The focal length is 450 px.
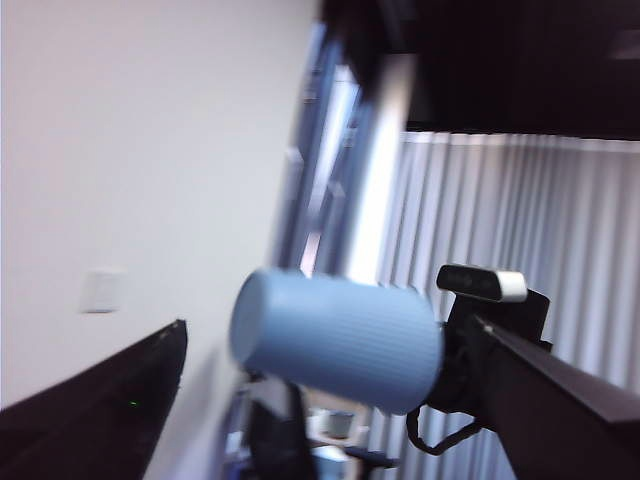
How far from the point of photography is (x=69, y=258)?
0.912 m

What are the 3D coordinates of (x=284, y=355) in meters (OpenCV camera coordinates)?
(-0.023, 0.063, 0.247)

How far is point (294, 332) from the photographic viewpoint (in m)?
0.246

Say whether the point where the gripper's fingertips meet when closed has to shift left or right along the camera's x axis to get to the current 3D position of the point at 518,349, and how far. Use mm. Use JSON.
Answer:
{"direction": "right", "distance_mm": 45}

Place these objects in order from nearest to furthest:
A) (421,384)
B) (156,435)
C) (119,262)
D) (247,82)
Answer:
(156,435), (421,384), (119,262), (247,82)

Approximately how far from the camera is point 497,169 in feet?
11.276

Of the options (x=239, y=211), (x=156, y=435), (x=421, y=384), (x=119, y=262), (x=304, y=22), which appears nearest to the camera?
(x=156, y=435)

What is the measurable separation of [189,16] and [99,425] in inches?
44.01

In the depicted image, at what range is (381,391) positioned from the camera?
0.254 m

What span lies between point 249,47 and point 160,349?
50.62 inches

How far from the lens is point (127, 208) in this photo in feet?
3.297

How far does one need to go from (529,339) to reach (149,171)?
0.926 m

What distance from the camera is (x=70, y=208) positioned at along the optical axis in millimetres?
886

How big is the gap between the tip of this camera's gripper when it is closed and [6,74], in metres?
0.846

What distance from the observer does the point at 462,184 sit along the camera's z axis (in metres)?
3.514

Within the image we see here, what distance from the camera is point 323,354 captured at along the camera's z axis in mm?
247

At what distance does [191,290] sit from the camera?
127.5cm

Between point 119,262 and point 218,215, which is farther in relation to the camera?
point 218,215

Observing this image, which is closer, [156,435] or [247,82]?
[156,435]

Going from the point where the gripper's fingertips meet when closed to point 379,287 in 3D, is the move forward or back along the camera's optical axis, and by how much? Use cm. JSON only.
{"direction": "forward", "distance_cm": 15.0}

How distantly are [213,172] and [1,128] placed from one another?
0.541 metres

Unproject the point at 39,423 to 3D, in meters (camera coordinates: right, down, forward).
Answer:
(-0.049, 0.031, 0.077)

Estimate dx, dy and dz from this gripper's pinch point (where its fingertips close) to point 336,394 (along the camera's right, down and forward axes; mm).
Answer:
(5, 61, 127)

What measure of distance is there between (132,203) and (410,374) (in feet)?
3.002

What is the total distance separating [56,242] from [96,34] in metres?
0.398

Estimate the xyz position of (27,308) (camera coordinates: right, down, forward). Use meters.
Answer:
(-0.565, 0.128, 0.859)

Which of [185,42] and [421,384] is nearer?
[421,384]
